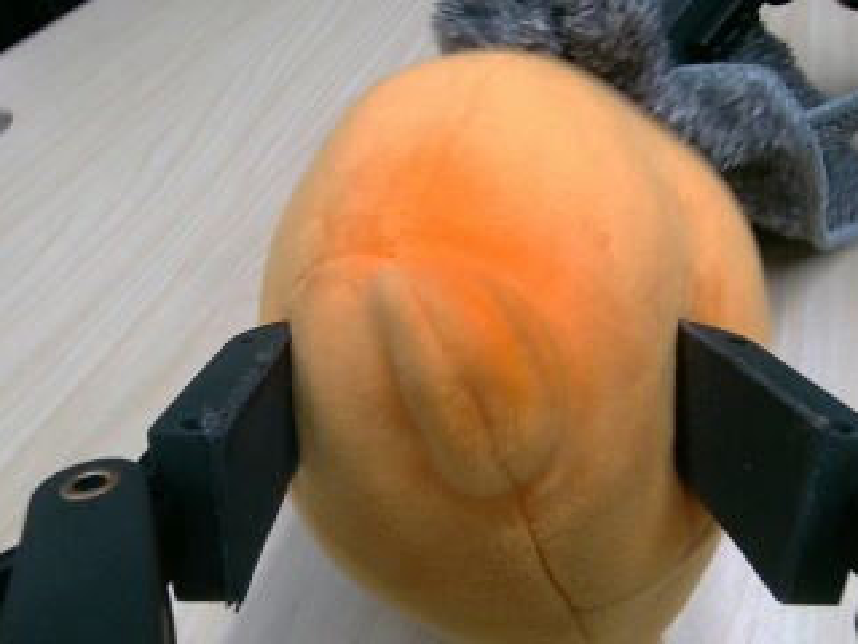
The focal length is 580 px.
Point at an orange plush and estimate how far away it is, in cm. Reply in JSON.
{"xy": [508, 234], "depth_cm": 8.2}
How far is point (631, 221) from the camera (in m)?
0.086
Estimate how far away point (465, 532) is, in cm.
8.3
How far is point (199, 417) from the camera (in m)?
0.068
